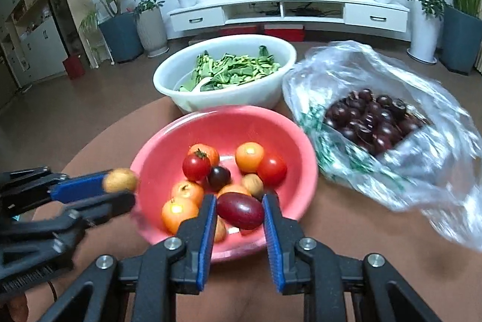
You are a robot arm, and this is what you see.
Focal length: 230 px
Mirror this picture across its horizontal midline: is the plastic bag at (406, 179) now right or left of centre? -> Right
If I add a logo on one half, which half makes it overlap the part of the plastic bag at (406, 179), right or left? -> Right
